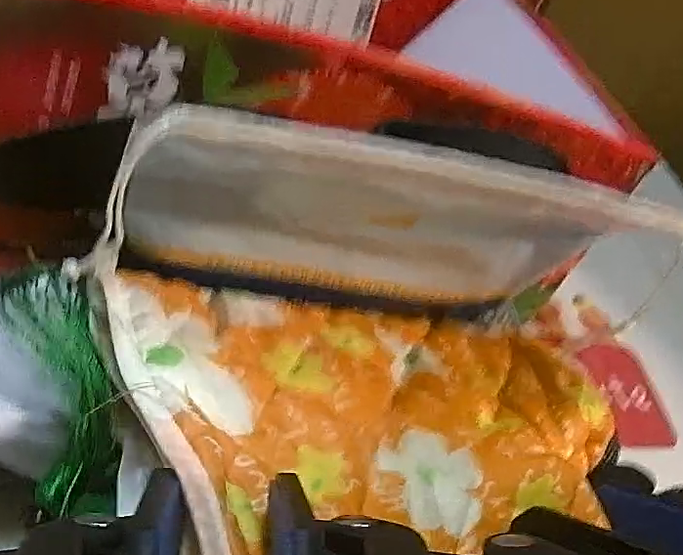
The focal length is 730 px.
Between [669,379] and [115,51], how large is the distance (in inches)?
14.85

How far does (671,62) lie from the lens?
0.773 m

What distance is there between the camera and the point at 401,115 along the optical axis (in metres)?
0.276

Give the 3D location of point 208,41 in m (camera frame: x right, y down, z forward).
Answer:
(-0.044, -0.081, 0.236)

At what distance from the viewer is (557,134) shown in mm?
298

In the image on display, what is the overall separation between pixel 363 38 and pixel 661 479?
334 mm

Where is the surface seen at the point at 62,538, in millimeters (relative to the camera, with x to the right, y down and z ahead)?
(-37, 36, 89)

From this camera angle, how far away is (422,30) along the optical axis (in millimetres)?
490

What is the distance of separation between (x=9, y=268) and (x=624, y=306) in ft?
1.287

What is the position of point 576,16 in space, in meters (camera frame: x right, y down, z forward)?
(0.275, -0.295, 0.763)

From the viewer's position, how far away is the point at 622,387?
39.7 centimetres

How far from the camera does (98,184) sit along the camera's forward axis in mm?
264

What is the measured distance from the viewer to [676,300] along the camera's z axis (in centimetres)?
52.2

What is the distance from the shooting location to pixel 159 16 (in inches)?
8.90

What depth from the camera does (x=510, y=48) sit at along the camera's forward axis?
16.46 inches
